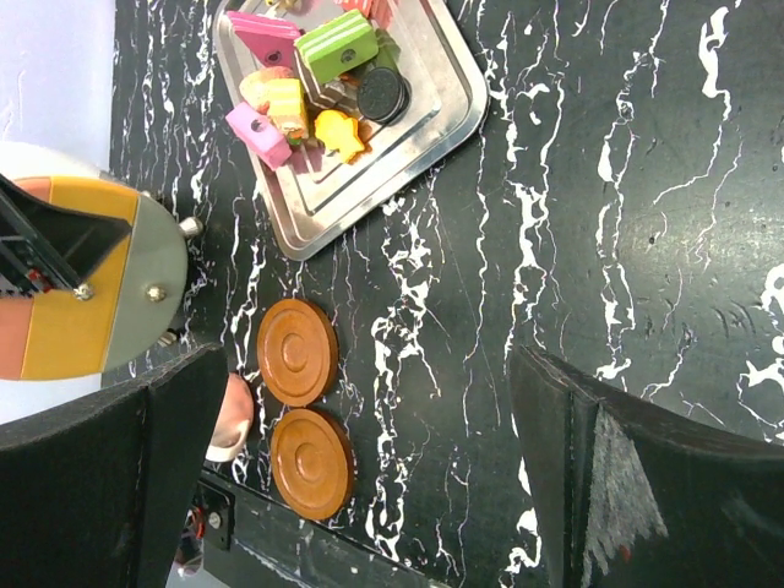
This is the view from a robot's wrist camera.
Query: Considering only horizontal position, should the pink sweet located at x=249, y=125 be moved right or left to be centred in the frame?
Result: right
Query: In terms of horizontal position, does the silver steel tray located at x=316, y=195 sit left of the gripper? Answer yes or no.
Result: yes
